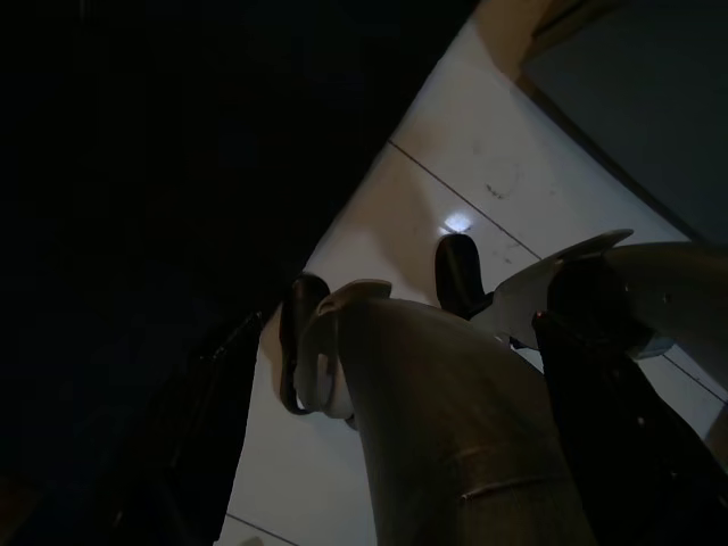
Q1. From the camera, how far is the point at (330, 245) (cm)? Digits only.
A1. 65.2

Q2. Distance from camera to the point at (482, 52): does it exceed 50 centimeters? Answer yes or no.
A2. Yes

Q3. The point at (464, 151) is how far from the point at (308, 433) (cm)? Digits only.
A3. 47.4

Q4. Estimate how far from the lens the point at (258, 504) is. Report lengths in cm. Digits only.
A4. 65.3

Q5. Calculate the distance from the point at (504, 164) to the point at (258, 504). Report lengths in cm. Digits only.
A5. 62.1

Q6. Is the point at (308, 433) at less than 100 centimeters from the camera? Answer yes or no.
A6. Yes

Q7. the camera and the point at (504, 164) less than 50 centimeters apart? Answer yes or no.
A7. No

